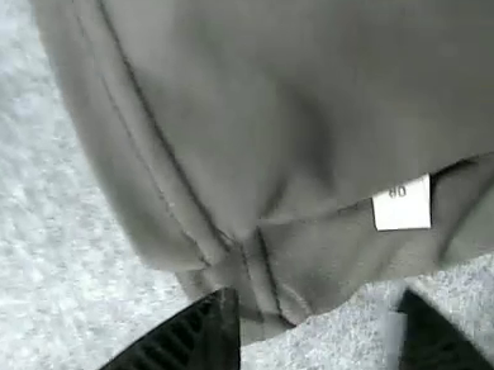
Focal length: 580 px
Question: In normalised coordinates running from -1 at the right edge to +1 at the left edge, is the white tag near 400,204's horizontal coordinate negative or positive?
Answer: Negative

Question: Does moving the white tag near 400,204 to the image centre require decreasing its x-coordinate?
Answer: Yes

